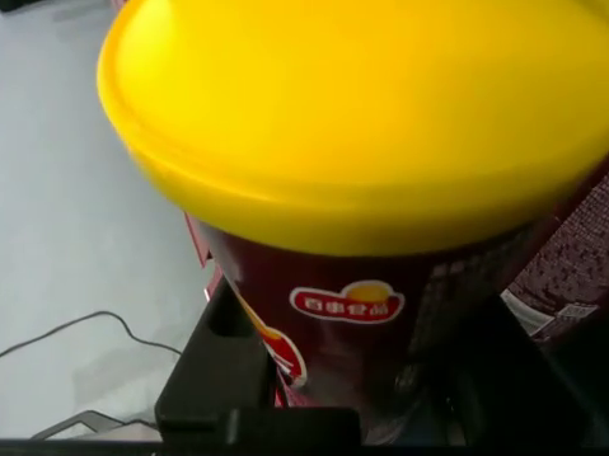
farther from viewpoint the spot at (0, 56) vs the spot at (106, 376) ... the spot at (0, 56)
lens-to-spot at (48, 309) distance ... 1.2 m
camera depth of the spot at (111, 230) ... 1.3 m
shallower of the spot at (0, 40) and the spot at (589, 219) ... the spot at (589, 219)
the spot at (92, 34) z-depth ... 1.9 m
